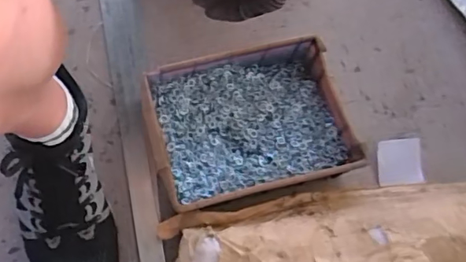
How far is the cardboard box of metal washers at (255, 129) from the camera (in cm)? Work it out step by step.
Edges: (148, 145), (338, 98)
Physical span ≈ 24.5 cm
Span in pixels = √((338 - 148)² + (145 - 98)²) = 196 px
Focal length ≈ 490 px
Depth = focal length · physical span / span in pixels = 490 · 24.5 / 196 = 61.2 cm
